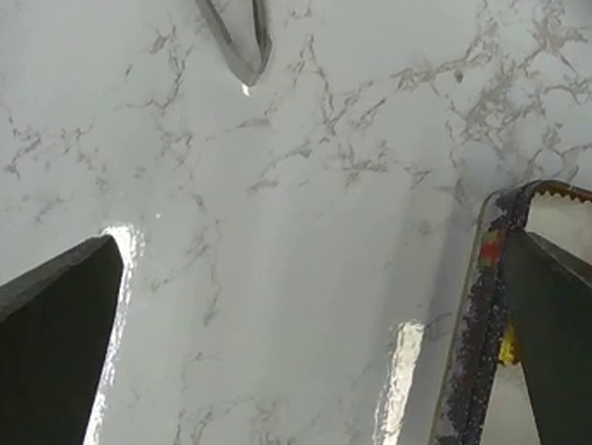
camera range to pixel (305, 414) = 14 inches
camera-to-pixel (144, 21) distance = 14 inches
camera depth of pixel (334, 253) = 14 inches
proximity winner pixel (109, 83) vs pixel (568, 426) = pixel (568, 426)
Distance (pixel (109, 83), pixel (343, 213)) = 6 inches
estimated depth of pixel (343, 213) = 14 inches
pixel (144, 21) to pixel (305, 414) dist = 9 inches
